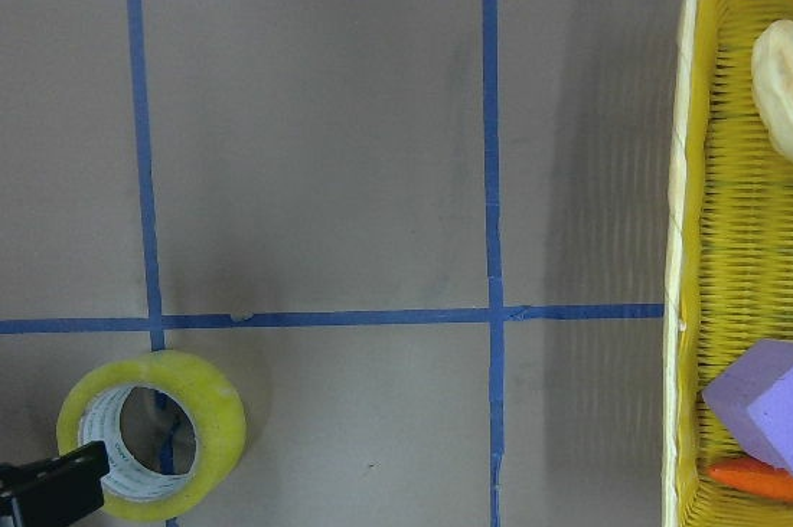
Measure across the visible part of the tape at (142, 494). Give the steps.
True size ≈ 10.8 cm
Edge pixels: (105, 364), (204, 495)
Size in the image = √((204 - 105)² + (495 - 364)²) = 164 px
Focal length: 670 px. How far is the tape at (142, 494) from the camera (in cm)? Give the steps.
Depth = focal length × true size / size in the image = 670 × 10.8 / 164 = 44.1 cm
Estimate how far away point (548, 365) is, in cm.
47.7
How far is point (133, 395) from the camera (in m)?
0.492
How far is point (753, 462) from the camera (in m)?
0.455
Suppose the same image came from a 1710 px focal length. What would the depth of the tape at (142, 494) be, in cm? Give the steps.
Depth = focal length × true size / size in the image = 1710 × 10.8 / 164 = 112.6 cm
